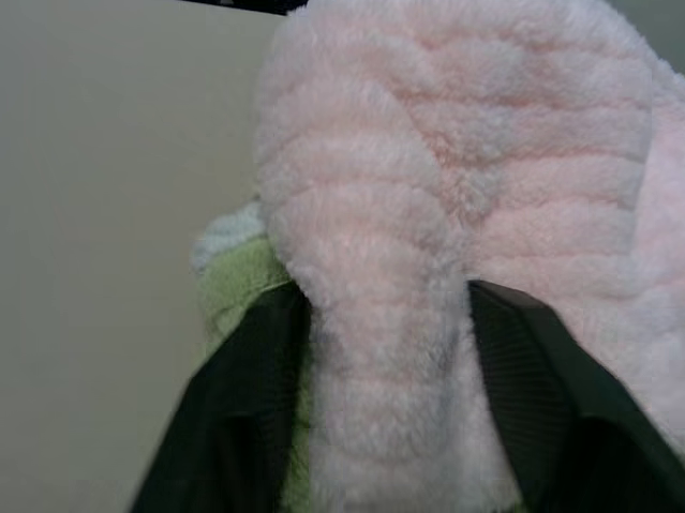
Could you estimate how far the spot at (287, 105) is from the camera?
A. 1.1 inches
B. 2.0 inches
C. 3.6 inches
C
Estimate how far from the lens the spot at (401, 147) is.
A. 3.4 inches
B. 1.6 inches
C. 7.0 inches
A
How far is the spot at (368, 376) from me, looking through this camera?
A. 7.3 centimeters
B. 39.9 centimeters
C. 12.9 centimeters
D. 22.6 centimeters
A
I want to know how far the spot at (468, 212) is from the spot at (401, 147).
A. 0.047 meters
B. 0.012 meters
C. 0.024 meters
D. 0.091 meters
C
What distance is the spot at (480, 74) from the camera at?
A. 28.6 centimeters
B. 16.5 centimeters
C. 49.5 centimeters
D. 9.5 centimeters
D
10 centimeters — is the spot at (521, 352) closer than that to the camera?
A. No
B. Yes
B
